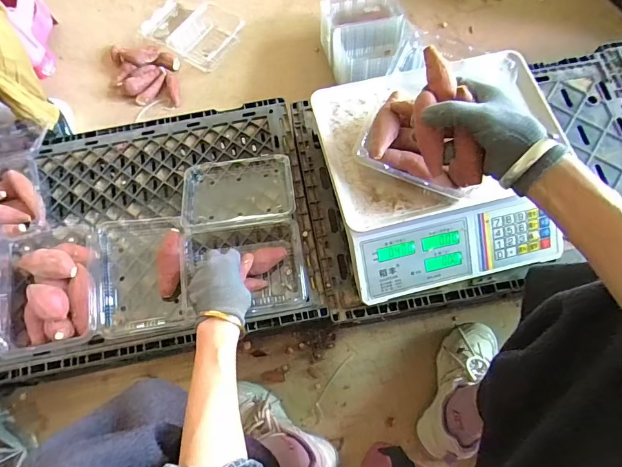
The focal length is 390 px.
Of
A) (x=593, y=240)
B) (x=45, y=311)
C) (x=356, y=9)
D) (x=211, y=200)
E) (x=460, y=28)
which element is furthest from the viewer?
(x=460, y=28)

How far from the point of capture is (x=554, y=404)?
387 mm

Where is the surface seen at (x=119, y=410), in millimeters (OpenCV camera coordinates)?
(-227, 210, 462)

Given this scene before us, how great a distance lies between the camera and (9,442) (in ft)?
2.334

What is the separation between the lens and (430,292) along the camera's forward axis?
60.0 cm

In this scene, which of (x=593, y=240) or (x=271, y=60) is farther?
(x=271, y=60)

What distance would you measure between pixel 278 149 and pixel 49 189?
39.3 cm

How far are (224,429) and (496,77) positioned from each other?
588 mm

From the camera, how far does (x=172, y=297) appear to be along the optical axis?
0.593 m

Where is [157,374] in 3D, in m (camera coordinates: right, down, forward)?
(-0.302, 0.277, 0.766)

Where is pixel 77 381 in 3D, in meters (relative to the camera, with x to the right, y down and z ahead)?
(-0.457, 0.289, 0.760)

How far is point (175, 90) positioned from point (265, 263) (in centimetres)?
63.8

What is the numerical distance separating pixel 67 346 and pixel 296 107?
0.534 meters

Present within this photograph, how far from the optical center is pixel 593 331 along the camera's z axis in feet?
1.169

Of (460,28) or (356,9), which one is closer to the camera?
(356,9)

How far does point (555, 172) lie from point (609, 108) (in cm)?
52.4

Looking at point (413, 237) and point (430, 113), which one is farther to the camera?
point (413, 237)

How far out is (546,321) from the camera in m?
0.393

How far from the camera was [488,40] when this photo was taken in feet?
3.422

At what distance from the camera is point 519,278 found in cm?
62.1

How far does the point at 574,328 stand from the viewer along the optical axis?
36.8cm

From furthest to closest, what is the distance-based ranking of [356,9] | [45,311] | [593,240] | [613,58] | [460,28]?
1. [460,28]
2. [356,9]
3. [613,58]
4. [45,311]
5. [593,240]

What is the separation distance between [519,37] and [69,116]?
3.884 feet
